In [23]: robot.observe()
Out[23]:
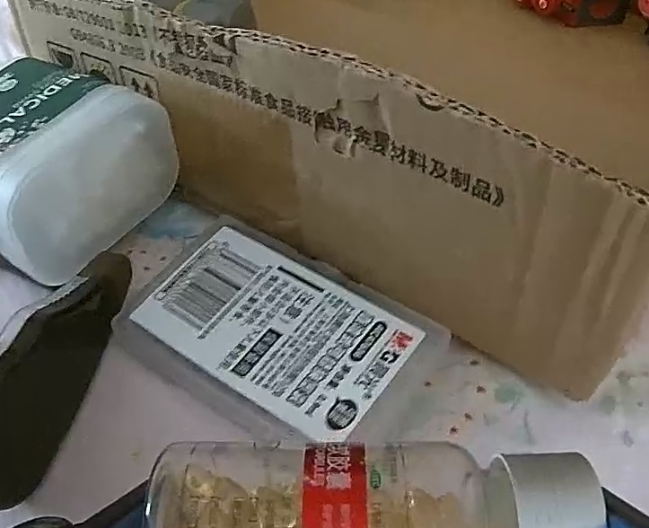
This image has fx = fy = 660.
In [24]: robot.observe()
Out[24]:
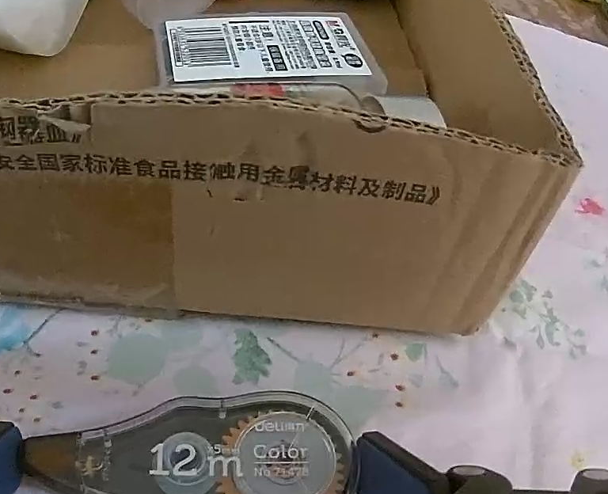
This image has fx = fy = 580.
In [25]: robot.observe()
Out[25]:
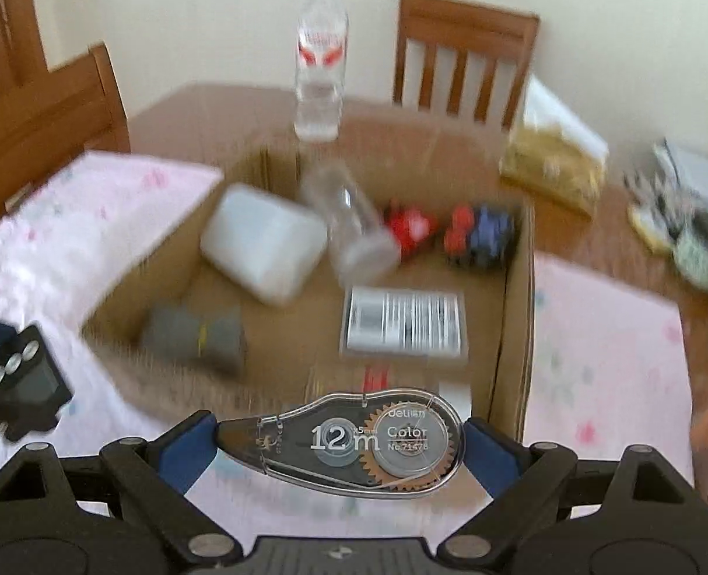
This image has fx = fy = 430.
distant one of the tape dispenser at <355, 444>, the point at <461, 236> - The point at <461, 236>.
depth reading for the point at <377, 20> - 111.9 cm.
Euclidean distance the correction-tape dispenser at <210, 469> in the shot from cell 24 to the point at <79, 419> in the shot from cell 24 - 4.7 cm.
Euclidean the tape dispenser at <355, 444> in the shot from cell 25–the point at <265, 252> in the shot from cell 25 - 19.0 cm.
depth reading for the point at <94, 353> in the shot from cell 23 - 19.1 cm.
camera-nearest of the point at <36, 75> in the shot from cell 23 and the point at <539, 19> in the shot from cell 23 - The point at <36, 75> in the shot from cell 23.
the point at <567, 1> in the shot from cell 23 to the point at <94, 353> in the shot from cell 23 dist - 25.6 cm.
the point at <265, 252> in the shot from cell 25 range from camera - 29.3 cm.
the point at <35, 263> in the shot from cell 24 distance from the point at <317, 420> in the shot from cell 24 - 8.7 cm.
